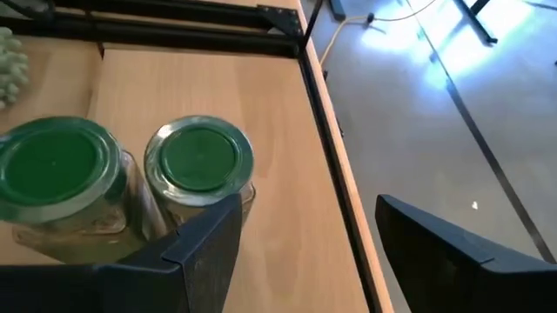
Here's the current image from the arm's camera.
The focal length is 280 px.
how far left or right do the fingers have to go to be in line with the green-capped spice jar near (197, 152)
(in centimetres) left: 4.6 centimetres
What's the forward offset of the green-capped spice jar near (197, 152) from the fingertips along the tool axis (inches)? 0.6 inches
